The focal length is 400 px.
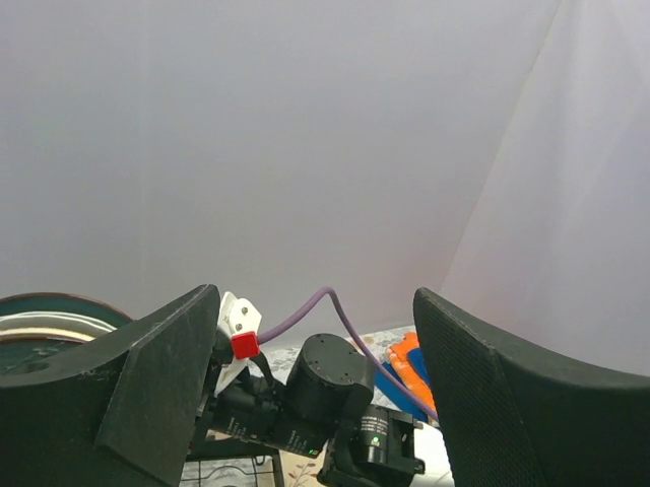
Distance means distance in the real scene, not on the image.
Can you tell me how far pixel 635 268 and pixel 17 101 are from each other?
1067mm

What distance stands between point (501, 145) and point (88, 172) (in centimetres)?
90.6

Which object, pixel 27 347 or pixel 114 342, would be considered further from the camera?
pixel 27 347

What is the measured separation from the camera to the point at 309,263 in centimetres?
92.8

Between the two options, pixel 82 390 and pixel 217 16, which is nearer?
pixel 82 390

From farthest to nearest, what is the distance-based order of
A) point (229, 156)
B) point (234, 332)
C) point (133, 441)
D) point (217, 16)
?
point (229, 156) → point (217, 16) → point (234, 332) → point (133, 441)

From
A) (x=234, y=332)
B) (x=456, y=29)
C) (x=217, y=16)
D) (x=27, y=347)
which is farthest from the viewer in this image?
(x=456, y=29)

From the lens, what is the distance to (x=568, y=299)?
859 millimetres

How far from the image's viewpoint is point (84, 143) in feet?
2.00

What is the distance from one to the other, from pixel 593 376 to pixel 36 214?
76.2 centimetres

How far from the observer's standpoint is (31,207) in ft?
2.06

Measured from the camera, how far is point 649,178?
71.5 centimetres

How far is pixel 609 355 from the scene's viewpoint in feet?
2.59

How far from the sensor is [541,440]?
0.06 metres

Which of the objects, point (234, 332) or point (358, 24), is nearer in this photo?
point (234, 332)

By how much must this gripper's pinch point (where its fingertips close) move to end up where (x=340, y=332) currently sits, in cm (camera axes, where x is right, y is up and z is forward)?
(6.6, -21.3, 93.4)

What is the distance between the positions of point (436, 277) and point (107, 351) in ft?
3.77

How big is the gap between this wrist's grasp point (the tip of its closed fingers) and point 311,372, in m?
0.19

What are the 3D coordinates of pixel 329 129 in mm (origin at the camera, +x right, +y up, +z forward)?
(24, 229, 773)

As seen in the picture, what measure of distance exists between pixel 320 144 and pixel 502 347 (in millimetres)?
731

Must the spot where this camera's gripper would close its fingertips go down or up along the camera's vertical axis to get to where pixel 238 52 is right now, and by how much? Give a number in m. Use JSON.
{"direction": "up", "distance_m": 0.330}

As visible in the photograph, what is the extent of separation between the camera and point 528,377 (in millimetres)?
68

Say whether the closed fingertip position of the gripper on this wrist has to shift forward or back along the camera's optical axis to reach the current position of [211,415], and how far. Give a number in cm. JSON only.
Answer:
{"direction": "forward", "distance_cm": 17.6}

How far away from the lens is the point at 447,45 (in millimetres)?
786

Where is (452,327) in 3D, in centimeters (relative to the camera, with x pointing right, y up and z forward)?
(3.6, -2.1, 10.5)

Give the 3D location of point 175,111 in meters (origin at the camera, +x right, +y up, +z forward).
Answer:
(-0.229, 0.220, 0.641)

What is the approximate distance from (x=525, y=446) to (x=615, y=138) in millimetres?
910
